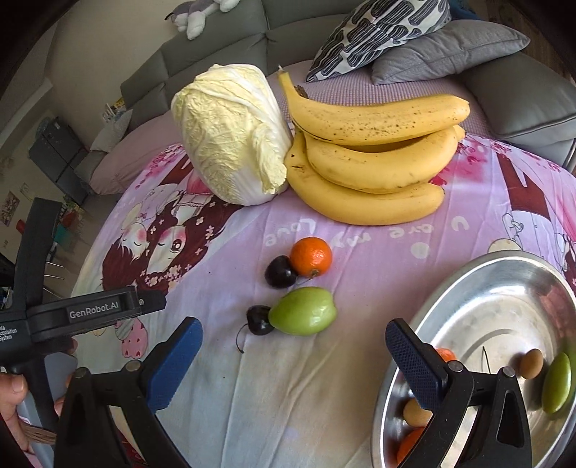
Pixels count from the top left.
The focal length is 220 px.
Depth-wise, which is further back, the spot at pixel x=383, y=127 or the spot at pixel x=190, y=240? the spot at pixel x=190, y=240
Need the farther of the spot at pixel x=423, y=264 and the spot at pixel x=268, y=286 from the camera. the spot at pixel x=268, y=286
State how much farther from the camera the spot at pixel x=223, y=170 is than the spot at pixel x=373, y=347. In cm, please. about 3.3 centimetres
Is the spot at pixel x=242, y=188 more distant from the camera than 10 centimetres? Return a boolean. true
